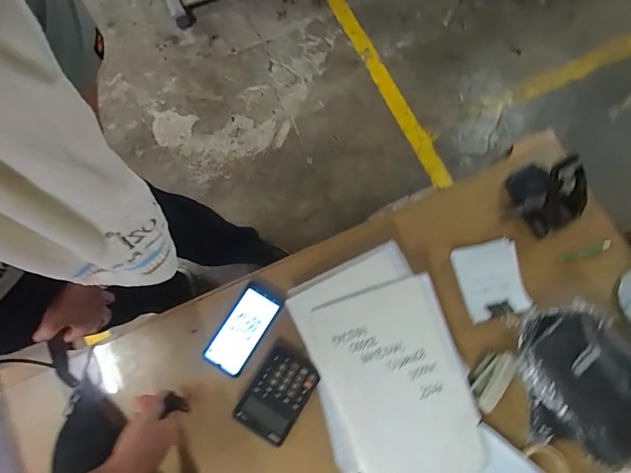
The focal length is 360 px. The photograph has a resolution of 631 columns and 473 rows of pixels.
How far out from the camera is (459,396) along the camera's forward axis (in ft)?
2.043

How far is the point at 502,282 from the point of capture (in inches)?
27.07

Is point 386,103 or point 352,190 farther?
point 386,103

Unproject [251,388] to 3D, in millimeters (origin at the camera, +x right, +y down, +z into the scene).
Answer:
(-114, 272, 637)

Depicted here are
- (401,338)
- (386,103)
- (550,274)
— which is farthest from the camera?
(386,103)

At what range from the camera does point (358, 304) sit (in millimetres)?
658

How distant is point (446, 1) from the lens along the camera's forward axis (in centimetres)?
152.3

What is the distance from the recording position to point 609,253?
0.711 m

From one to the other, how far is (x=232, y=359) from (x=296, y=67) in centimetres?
133.6

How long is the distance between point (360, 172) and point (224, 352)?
95.3 centimetres

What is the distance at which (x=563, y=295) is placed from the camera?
70.4 cm

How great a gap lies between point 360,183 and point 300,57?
650 mm

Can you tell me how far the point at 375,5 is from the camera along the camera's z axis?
5.467ft

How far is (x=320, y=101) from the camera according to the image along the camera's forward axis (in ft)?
5.003

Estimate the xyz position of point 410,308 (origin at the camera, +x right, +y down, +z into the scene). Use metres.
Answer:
(0.173, 0.131, 0.646)

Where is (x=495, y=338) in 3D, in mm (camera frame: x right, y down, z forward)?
(342, 194, 667)

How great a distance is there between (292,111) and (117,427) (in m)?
1.293

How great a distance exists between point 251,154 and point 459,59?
3.275 feet

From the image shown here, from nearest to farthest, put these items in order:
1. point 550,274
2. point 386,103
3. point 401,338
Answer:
point 401,338
point 550,274
point 386,103

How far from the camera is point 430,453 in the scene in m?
0.614

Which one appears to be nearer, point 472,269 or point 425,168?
point 472,269

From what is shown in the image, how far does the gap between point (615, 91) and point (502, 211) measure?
1.472m

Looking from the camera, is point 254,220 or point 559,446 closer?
point 559,446
